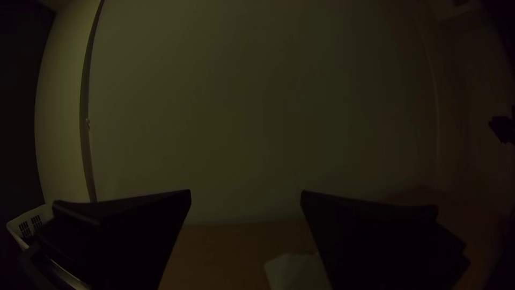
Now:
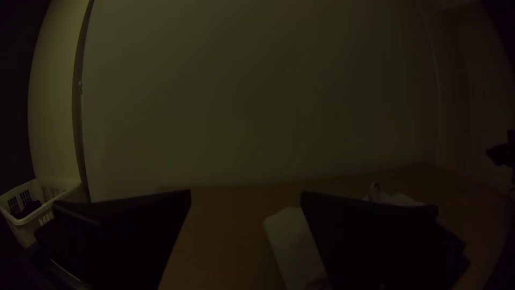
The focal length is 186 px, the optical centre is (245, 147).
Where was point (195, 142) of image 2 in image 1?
[203, 186]
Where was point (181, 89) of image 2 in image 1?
[188, 138]
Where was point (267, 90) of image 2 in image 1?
[270, 138]
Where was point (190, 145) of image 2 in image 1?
[199, 190]
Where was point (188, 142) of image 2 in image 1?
[197, 186]
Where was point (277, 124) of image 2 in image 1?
[279, 169]
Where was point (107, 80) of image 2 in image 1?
[115, 124]
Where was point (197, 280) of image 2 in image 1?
out of view
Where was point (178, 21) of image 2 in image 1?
[181, 68]
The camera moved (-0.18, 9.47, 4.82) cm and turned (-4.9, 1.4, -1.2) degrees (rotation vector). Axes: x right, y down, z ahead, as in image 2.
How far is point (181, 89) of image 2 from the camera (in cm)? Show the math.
Match in image 1: (188, 138)
Lens distortion: too large to triangulate
Depth ≈ 51.9 cm
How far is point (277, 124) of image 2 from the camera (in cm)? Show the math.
Match in image 1: (279, 169)
Lens distortion: small
Corrected for the turn = (279, 169) rotated by (4.9, -1.4, 1.2) degrees = (274, 154)
Parallax in y = 154 - 124 = 30 px
Pixels from centre = 154 - 147 = 7 px
Depth = (focal length * move down - pixels from centre * move ahead) / parallax = (186 * 9.47 - 7 * 4.82) / 30 = (1761.42 - 33.74) / 30 = 1727.68 / 30 = 57.6 cm
